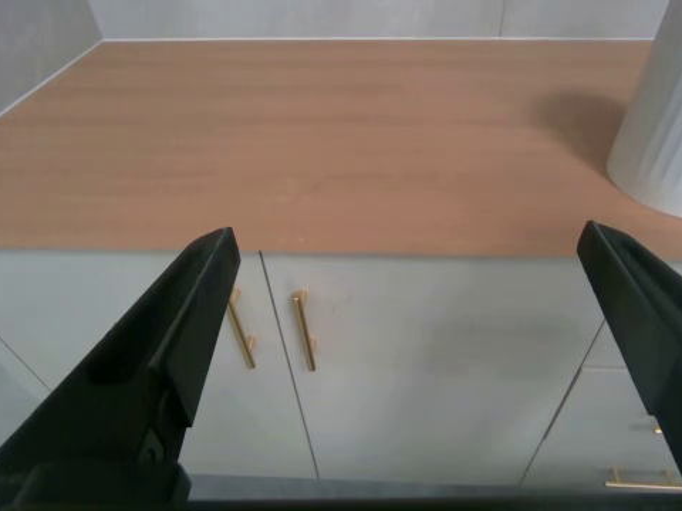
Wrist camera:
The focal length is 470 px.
Comparing the surface at (534, 183) and the surface at (4, 110), the smaller distance from the camera belongs to the surface at (534, 183).
From the viewpoint of this photo, the surface at (652, 210) is 0.463 metres away.
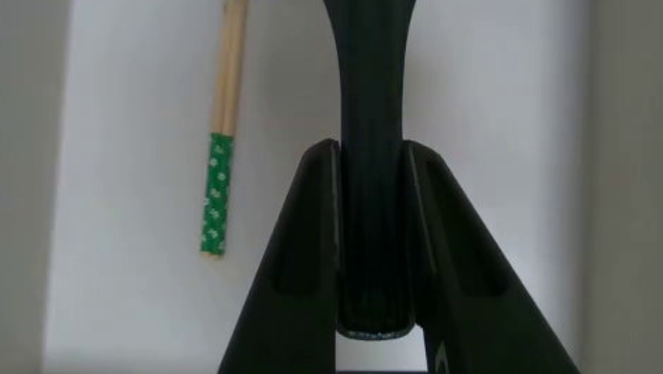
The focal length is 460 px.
From the viewpoint of this photo, the surface at (455, 160) is 0.276 metres away.
